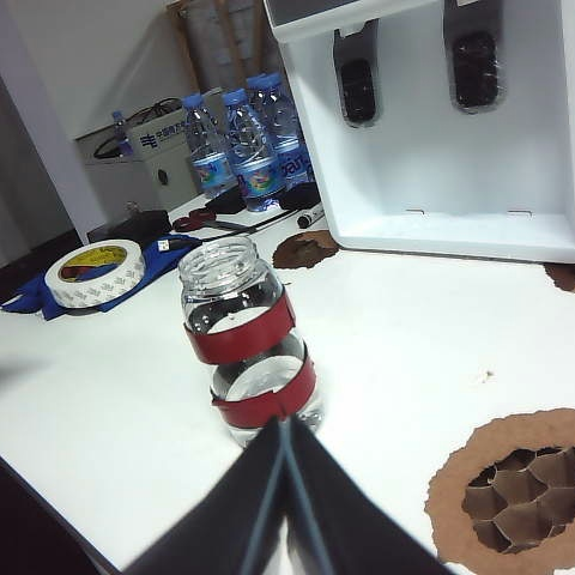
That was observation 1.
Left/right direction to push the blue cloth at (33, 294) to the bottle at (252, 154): right.
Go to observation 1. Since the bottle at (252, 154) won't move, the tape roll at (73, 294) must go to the right in the image to meet it.
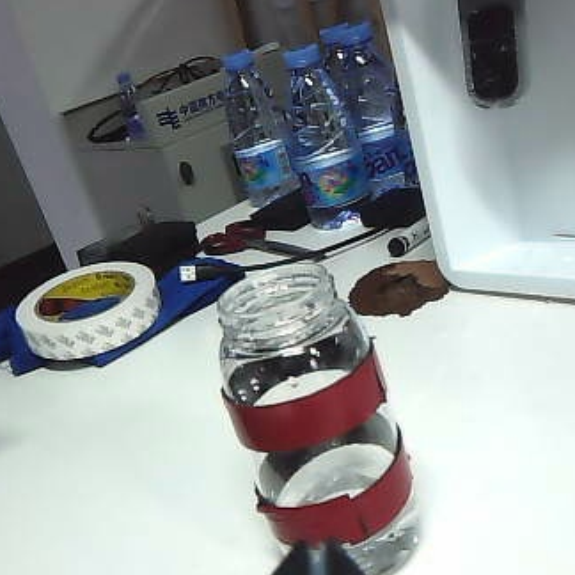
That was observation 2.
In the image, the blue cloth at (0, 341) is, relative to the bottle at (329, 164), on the left.
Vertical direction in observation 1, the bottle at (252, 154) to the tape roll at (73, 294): down.
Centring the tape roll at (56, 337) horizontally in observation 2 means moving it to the right.
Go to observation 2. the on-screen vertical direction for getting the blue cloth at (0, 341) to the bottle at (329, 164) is up
